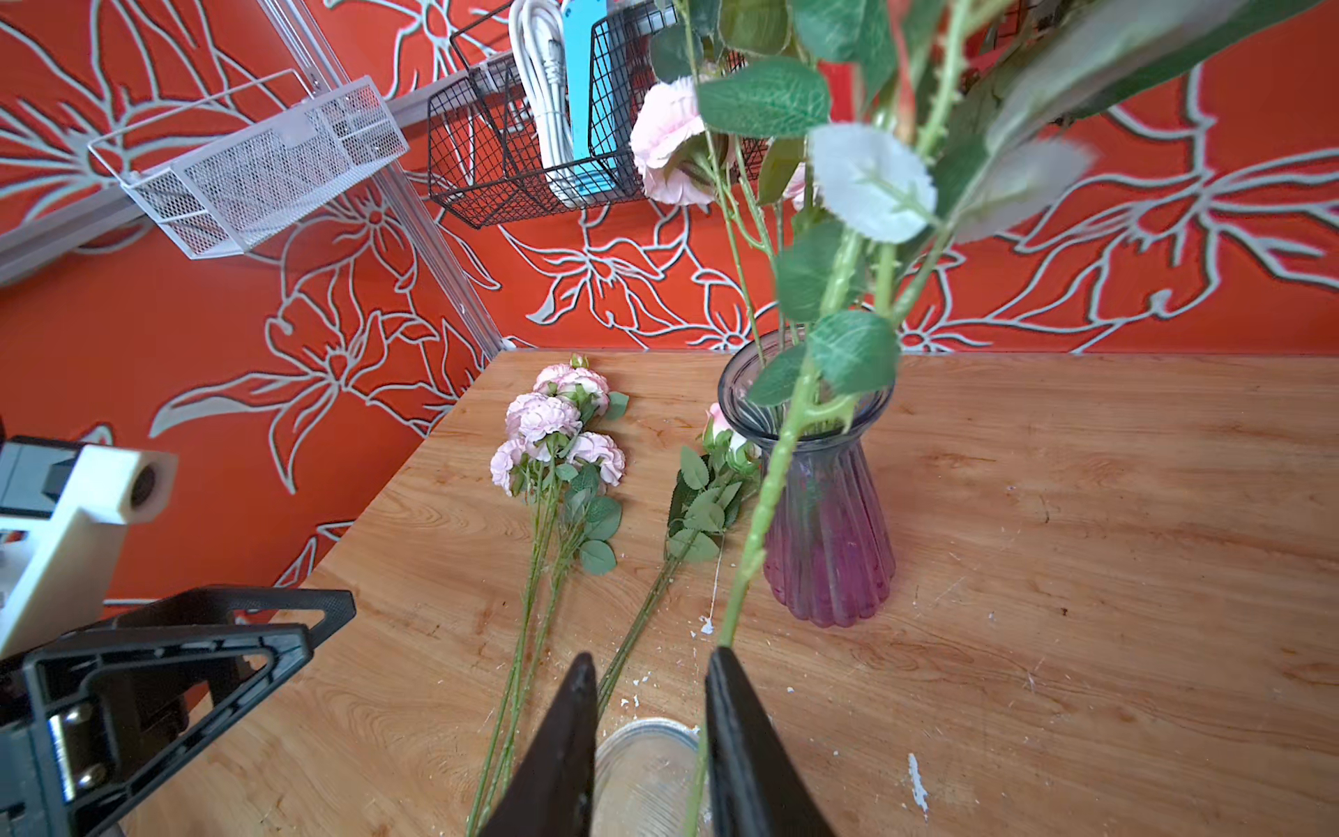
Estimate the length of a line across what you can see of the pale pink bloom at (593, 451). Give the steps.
Real size ~ 6.8 cm
Edge pixels: (574, 440), (624, 469)
Size in the image = sqrt((624 - 574)**2 + (469 - 440)**2) = 58 px
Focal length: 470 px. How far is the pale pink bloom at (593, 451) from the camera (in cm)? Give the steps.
Distance = focal length * real size / size in the image = 470 * 6.8 / 58 = 55.1 cm
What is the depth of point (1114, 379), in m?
0.460
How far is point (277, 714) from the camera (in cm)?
50.2
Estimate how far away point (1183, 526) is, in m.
0.358
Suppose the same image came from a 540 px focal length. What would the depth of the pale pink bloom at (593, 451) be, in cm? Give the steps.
Distance = focal length * real size / size in the image = 540 * 6.8 / 58 = 63.3 cm
